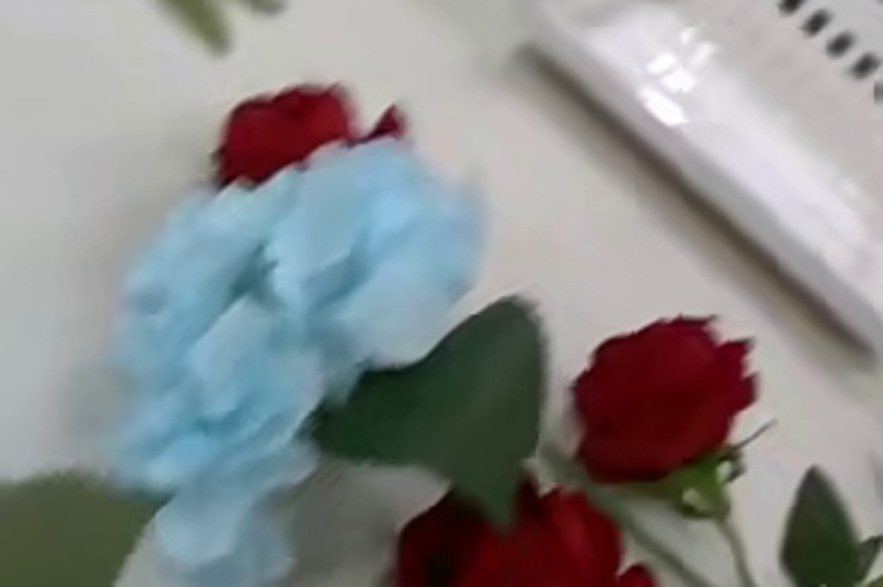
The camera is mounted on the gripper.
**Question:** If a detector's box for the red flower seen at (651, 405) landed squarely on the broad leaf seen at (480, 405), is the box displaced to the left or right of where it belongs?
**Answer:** left

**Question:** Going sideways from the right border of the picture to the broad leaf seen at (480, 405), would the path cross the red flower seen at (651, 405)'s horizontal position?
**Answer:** yes

